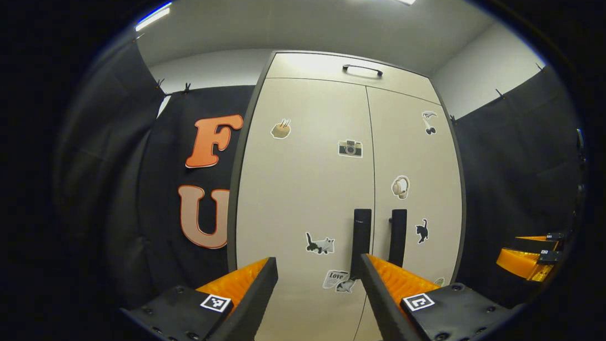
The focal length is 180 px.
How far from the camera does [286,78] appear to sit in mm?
391

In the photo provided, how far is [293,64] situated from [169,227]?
963 mm

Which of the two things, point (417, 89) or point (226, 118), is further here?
point (226, 118)

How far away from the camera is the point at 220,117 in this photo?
84.5 cm

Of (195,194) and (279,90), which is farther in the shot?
(195,194)

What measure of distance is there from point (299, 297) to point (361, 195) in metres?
0.243

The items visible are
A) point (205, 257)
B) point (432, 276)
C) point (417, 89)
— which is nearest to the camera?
point (432, 276)

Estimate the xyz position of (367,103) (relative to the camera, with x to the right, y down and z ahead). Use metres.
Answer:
(0.144, -0.177, 0.363)

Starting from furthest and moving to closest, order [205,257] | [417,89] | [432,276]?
[205,257] → [417,89] → [432,276]

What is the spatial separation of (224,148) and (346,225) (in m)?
0.724

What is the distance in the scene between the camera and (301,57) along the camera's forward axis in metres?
0.427

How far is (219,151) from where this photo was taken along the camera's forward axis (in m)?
0.789

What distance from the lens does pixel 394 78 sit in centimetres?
40.3

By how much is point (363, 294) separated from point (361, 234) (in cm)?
15.3

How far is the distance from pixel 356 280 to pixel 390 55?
73.86 inches

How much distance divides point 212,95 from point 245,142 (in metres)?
0.849

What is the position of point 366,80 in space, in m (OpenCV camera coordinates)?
(0.162, -0.272, 0.393)

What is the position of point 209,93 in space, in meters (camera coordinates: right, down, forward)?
(-0.592, -0.550, 0.900)

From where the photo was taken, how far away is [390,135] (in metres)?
0.336

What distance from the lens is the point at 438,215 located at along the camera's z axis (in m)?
0.284

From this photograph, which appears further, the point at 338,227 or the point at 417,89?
the point at 417,89

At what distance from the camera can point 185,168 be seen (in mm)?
743

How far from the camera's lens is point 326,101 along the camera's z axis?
0.362 meters
